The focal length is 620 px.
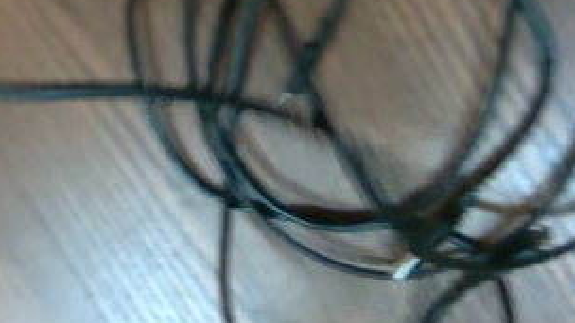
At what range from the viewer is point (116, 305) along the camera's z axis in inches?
12.80

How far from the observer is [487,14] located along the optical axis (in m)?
0.260

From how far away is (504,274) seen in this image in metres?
0.280

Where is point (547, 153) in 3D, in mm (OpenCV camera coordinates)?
(105, -3, 266)

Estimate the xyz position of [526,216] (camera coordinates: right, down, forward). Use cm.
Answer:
(9.9, 2.3, 27.3)

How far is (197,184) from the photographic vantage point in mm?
298

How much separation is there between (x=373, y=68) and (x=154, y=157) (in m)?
0.114

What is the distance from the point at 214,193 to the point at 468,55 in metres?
0.129

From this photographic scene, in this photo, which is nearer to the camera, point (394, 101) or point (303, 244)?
point (394, 101)

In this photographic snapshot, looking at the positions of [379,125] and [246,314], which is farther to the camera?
[246,314]

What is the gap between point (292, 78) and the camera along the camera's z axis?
280mm

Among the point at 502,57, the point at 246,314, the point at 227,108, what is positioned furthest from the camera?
the point at 246,314

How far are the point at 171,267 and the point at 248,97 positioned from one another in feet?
0.321

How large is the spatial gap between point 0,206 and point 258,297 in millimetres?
153

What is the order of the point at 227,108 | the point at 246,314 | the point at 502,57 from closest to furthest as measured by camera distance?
the point at 502,57 → the point at 227,108 → the point at 246,314

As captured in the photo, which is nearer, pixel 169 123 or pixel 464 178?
pixel 464 178

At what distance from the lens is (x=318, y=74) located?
278 mm

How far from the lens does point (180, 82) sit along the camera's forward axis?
0.291m

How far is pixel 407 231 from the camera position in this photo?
11.10 inches

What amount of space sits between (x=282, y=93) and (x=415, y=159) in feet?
0.213

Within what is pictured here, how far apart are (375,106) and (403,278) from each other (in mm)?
80

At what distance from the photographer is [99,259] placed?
1.053 ft

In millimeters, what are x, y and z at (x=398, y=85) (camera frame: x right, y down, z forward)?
(46, -33, 272)
